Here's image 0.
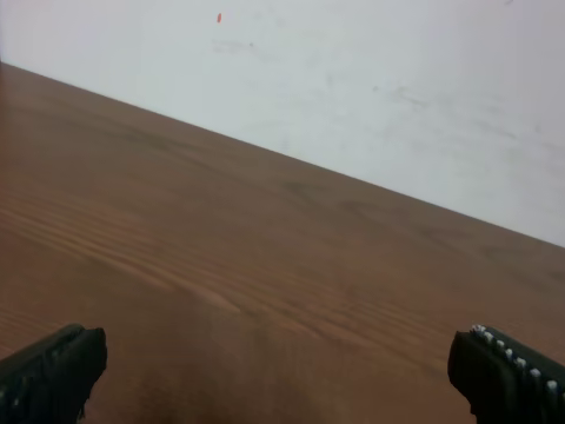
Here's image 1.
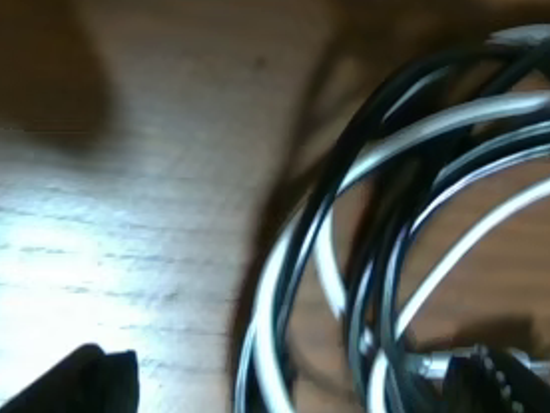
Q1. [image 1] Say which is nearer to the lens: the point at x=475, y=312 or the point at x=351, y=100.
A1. point at x=351, y=100

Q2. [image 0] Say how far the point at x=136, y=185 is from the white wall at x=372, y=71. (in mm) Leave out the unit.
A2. 361

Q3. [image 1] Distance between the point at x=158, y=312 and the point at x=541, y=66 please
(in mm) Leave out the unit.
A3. 94

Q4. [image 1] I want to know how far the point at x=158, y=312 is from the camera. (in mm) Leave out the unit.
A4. 136

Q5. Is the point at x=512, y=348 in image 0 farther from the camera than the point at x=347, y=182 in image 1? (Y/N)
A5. N

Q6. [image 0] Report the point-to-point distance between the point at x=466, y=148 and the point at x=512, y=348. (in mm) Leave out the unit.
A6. 561

